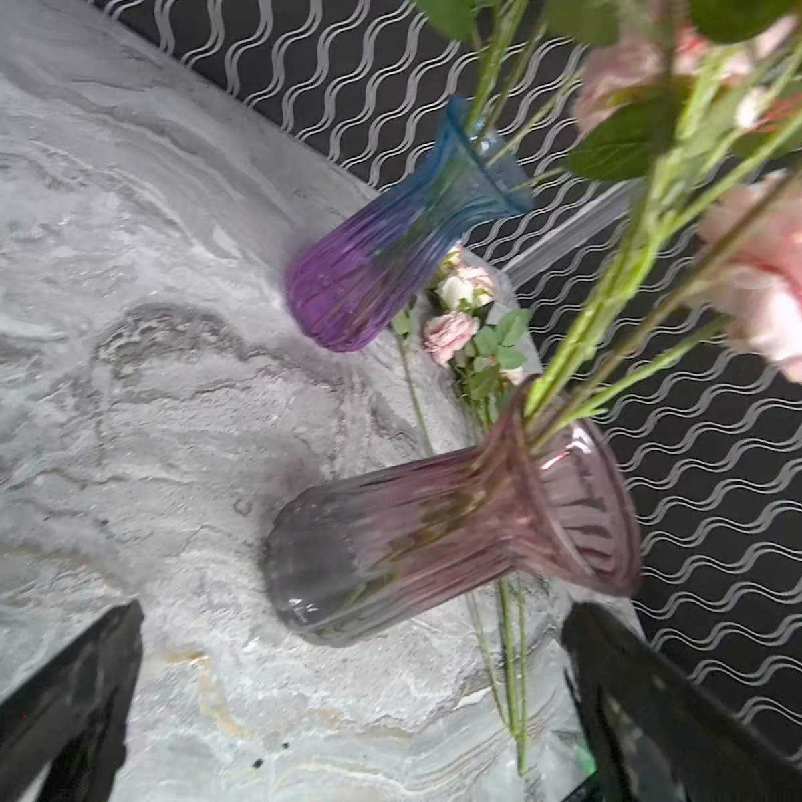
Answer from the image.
Q: Which one is less far from the gripper tips: the purple vase @ <366, 269> or the pink vase @ <384, 541>?
[A] the purple vase [B] the pink vase
A: [B] the pink vase
